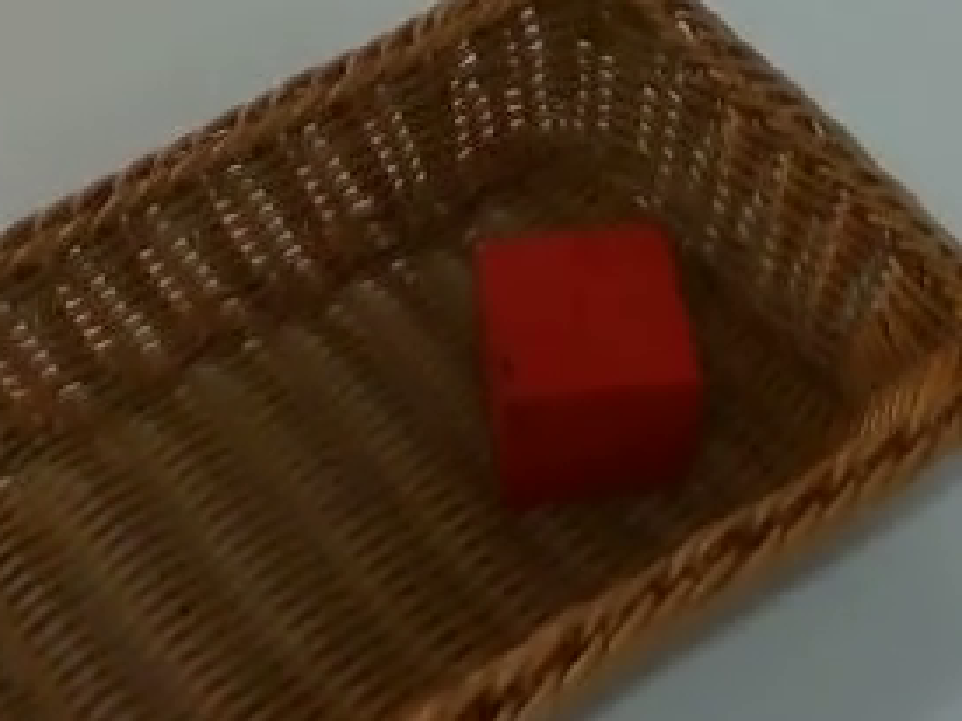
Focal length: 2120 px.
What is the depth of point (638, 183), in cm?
62.8
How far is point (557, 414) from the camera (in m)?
0.524
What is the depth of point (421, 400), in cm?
58.3
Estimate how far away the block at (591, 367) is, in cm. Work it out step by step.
Actual size ≈ 7.0 cm
Endpoints: (574, 231), (607, 495)
Apparent size = √((607 - 574)² + (495 - 231)²) = 266 px
Distance from the camera = focal length × actual size / apparent size = 2120 × 7.0 / 266 = 55.8 cm
